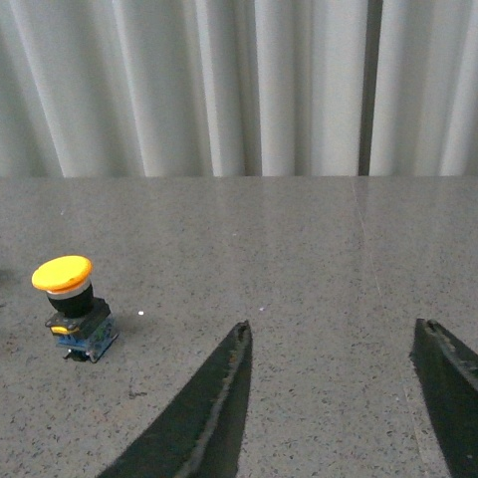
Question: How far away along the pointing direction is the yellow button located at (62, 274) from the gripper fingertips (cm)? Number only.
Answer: 15.3

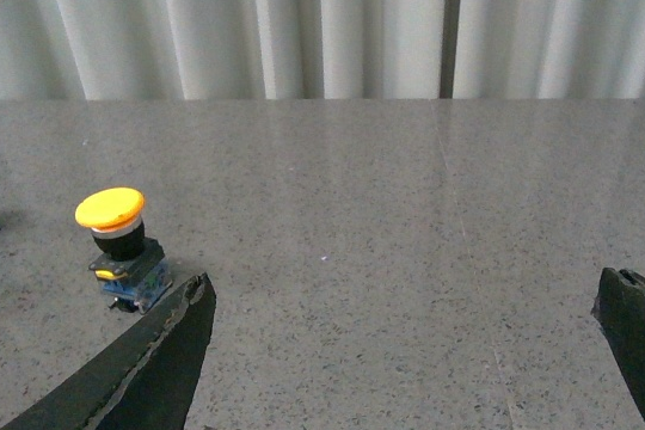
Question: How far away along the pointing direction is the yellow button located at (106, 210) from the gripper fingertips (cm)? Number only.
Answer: 16.0

